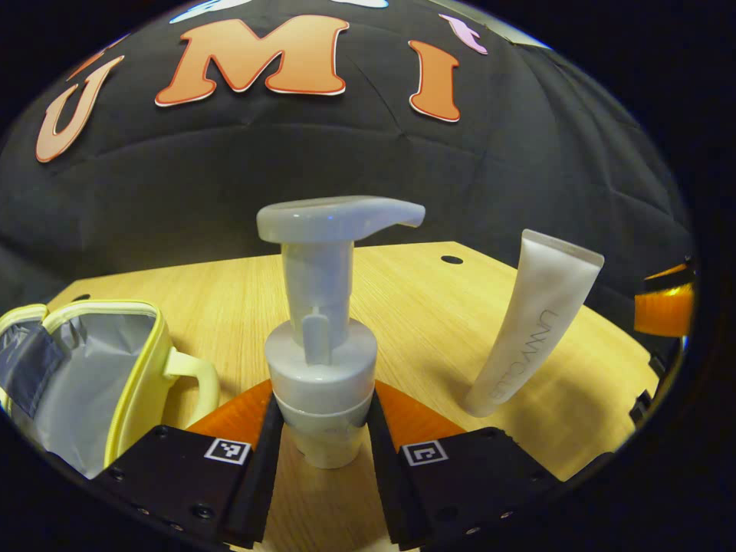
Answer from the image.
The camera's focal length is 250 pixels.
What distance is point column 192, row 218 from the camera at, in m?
0.417 metres
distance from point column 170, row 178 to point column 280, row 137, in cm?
25.0 centimetres
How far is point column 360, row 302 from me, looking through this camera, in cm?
37.9 centimetres
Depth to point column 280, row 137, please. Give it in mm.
400 millimetres
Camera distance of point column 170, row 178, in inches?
13.4 inches
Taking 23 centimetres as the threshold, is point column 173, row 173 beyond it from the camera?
Yes
